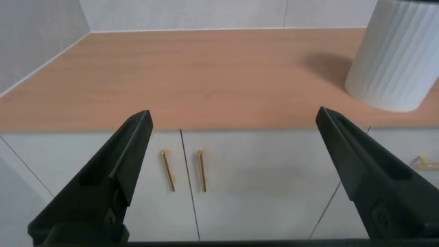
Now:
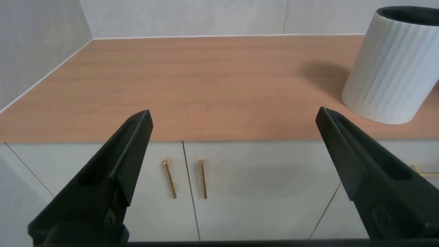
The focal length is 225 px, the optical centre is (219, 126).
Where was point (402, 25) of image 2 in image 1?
[410, 5]
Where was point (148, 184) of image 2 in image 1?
[146, 177]
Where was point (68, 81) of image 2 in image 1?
[64, 72]
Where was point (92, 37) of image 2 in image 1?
[90, 30]
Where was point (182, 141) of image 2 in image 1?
[180, 130]
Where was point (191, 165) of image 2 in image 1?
[189, 156]
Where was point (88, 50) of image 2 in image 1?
[86, 43]
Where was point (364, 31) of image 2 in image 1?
[366, 21]
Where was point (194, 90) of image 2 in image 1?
[193, 80]
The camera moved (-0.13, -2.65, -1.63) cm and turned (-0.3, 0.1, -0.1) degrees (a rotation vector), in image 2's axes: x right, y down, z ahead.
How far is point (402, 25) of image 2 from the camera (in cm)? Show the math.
In image 1: (410, 5)
Lens distortion: small
Corrected for the turn = (410, 5) rotated by (0.3, -0.1, 0.1) degrees = (410, 4)
Disparity in y = 4 - 25 = -21 px
Pixels from centre = 4 - 126 = -122 px
Depth = (focal length * move down - pixels from centre * move ahead) / disparity = (225 * (-2.65) - (-122) * (-1.63)) / (-21) = (-596.25 - 198.86) / (-21) = -795.11 / (-21) = 37.9 cm
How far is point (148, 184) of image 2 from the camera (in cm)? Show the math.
In image 1: (146, 177)
Lens distortion: small
Corrected for the turn = (146, 177) rotated by (0.3, -0.1, 0.1) degrees = (146, 176)
Disparity in y = 176 - 184 = -8 px, too small to triangulate
Depth by eye: about 59.9 cm
